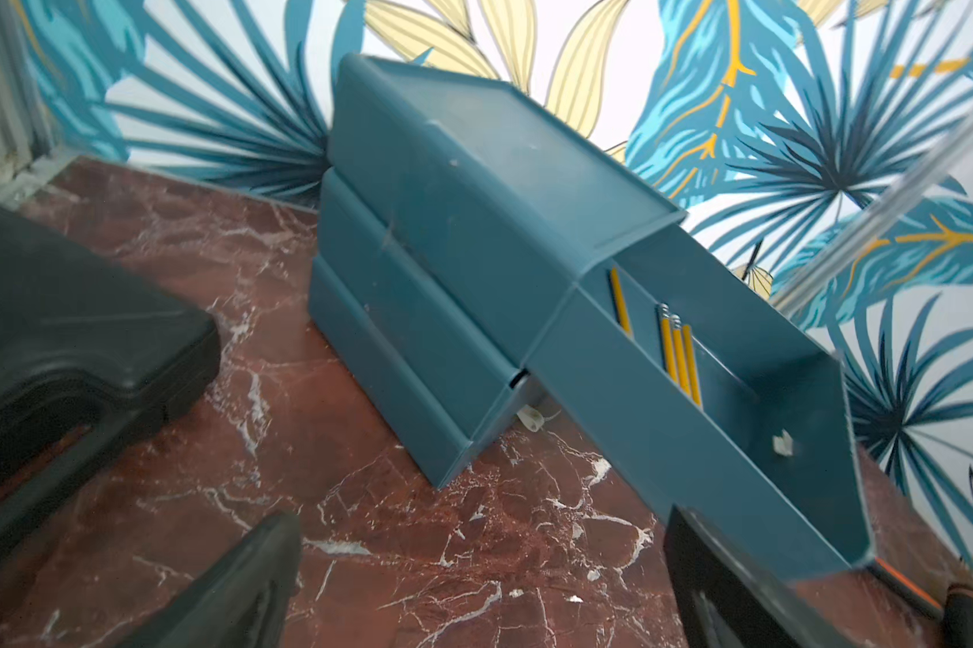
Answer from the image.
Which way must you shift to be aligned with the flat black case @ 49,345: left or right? Left.
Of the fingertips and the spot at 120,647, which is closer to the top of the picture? The fingertips.
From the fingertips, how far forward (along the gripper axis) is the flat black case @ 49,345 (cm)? 12.1 centimetres.
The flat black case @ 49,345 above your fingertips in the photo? Yes.
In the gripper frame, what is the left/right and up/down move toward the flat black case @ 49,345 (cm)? Left 24.2 centimetres, down 2.8 centimetres.
